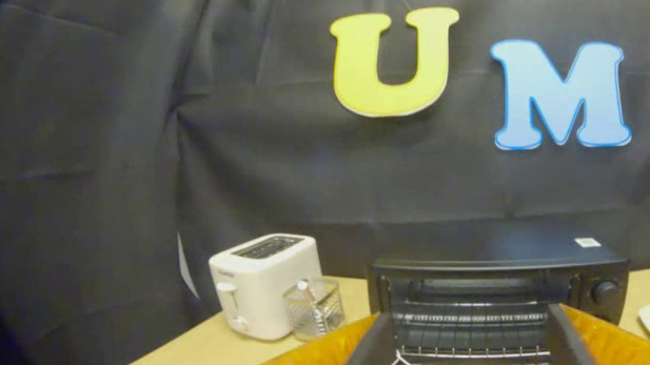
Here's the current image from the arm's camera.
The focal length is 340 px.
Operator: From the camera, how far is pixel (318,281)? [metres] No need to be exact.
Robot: 0.64 m
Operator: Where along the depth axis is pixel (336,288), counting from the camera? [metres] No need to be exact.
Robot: 0.62 m
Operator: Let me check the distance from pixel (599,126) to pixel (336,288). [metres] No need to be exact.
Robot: 0.75 m
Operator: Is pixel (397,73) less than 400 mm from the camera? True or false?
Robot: false
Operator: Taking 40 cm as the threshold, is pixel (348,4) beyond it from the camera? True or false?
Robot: true
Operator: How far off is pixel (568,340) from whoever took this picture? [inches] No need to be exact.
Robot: 3 in
